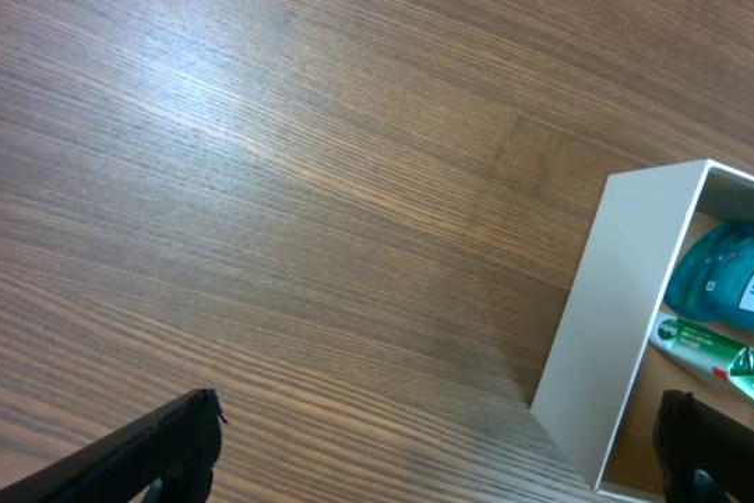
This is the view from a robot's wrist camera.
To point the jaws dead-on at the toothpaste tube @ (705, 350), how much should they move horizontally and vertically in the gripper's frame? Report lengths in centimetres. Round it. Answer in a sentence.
The gripper should go 16 centimetres to the right and 10 centimetres down.
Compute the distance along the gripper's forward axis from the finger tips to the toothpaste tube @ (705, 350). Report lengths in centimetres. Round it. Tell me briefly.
About 15 centimetres.
